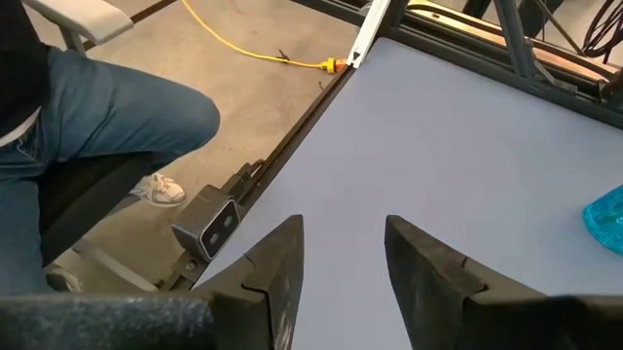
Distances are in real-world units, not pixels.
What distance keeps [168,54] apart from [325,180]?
68.06 inches

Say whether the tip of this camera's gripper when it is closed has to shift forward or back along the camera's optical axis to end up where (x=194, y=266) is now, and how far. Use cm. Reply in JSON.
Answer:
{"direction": "forward", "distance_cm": 14.9}

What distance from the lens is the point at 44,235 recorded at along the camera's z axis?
53.0 cm

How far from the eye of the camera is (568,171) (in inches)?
15.11

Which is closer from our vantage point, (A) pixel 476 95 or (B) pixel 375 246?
(B) pixel 375 246

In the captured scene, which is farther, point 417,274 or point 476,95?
point 476,95

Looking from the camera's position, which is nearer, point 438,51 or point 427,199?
point 427,199

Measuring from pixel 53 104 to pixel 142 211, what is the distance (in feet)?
2.295

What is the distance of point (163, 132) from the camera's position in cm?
65.7

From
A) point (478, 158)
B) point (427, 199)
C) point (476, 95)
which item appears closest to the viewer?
point (427, 199)

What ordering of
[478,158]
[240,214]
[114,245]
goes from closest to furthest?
1. [240,214]
2. [478,158]
3. [114,245]

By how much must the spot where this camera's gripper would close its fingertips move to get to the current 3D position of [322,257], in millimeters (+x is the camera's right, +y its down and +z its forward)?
(-4, 54, 173)

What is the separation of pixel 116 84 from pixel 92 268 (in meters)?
0.709

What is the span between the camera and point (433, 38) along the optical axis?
0.493 metres

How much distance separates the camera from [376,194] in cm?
32.9

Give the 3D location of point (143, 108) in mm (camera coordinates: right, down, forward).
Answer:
(-350, -139, 632)

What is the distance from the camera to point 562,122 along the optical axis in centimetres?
43.5

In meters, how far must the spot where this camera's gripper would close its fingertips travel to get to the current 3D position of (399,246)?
0.024

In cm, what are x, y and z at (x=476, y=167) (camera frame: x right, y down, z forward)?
(19.0, -1.1, 36.9)

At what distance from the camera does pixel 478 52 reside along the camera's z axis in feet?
1.599

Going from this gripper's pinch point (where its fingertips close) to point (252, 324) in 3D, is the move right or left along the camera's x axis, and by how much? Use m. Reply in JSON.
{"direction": "left", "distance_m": 0.020}

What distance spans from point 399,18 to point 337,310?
1.451ft

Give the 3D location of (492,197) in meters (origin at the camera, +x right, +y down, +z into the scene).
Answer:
(0.195, 0.024, 0.346)

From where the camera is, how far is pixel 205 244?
0.788 ft

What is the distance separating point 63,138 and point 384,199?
0.583 metres

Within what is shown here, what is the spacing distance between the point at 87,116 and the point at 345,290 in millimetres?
578

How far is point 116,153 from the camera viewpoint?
63.0cm
